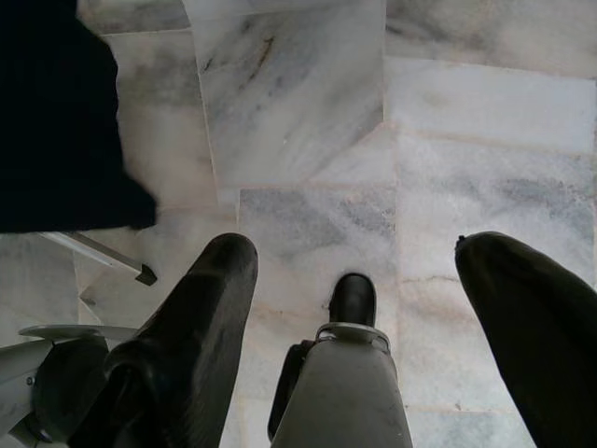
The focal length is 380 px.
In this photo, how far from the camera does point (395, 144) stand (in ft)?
2.019

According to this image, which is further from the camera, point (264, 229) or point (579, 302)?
point (264, 229)

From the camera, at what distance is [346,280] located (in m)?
0.616

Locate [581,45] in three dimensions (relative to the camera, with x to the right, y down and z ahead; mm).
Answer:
(434, -274, 573)

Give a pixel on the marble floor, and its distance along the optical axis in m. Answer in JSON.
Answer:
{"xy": [308, 113], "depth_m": 0.644}

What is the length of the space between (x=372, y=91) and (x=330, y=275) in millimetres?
315

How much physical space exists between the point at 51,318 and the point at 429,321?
27.68 inches

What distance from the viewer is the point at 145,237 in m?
0.696

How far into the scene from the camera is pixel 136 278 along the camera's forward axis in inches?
26.34

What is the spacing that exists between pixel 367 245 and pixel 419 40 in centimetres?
34.8

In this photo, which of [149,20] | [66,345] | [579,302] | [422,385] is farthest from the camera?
[149,20]

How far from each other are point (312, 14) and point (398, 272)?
1.531 feet

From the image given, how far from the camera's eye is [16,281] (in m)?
0.749

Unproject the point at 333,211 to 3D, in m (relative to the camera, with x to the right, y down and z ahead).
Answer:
(0.058, -0.020, 0.630)

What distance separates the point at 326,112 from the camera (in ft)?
2.096

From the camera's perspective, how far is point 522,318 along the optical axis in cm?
7.5

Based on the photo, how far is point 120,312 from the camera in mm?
699
